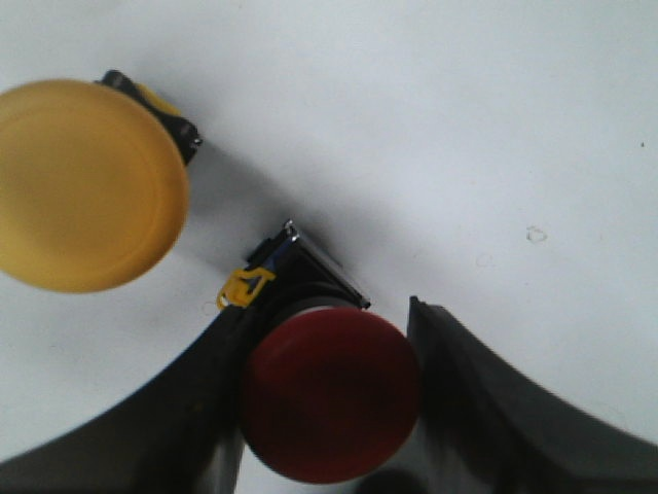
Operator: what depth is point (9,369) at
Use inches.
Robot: 6.5 in
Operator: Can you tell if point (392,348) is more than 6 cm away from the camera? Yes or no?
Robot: yes
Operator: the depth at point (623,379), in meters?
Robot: 0.223 m
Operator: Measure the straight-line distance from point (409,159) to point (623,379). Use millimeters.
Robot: 143 mm
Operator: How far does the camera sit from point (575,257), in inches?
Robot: 8.0 in
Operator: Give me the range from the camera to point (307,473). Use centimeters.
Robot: 10.1 cm
